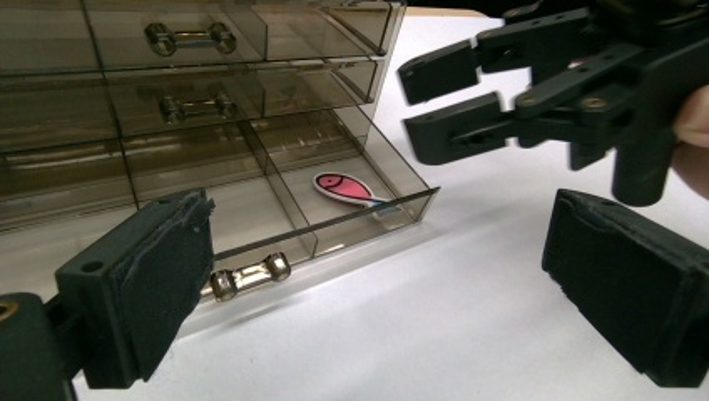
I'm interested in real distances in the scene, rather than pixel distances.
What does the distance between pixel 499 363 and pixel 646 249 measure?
0.131m

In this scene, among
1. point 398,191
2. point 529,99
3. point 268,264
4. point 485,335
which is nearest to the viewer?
point 529,99

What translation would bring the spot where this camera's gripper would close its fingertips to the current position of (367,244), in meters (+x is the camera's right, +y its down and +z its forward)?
(-0.003, 0.023, 0.096)

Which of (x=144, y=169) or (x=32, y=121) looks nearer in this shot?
(x=32, y=121)

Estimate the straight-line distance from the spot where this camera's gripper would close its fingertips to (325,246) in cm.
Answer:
8.4

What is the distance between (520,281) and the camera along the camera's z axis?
216 mm

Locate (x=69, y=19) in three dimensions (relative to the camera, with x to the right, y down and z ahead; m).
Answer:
(-0.105, -0.067, 0.133)

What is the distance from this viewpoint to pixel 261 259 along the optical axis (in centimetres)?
16.5

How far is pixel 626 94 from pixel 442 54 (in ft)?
0.289

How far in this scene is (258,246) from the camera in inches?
6.23

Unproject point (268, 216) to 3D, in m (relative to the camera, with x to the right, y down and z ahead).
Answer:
(-0.049, 0.009, 0.205)

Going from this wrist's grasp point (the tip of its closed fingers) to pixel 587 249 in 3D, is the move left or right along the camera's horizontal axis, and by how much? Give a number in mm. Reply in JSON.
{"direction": "right", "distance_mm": 40}

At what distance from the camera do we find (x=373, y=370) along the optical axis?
6.29 inches

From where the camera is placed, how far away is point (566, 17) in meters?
0.171

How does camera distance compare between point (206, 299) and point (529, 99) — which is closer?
point (529, 99)

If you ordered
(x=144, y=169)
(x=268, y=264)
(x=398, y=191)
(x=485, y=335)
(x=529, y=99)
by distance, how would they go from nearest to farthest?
(x=529, y=99)
(x=268, y=264)
(x=485, y=335)
(x=144, y=169)
(x=398, y=191)

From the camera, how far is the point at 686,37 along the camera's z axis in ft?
0.422

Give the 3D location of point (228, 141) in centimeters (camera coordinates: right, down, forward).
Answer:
(-8.1, -3.8, 23.2)

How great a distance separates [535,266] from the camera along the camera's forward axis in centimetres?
22.7

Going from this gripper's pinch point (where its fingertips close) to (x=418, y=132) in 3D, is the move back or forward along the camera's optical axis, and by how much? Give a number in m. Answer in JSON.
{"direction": "forward", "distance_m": 0.040}

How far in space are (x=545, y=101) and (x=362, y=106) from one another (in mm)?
128

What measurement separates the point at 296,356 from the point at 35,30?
159 mm

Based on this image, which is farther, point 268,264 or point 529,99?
point 268,264

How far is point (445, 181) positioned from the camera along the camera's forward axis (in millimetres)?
266

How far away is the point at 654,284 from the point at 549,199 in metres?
0.236

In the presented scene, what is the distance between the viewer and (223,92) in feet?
0.599

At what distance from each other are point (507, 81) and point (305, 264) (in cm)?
35.8
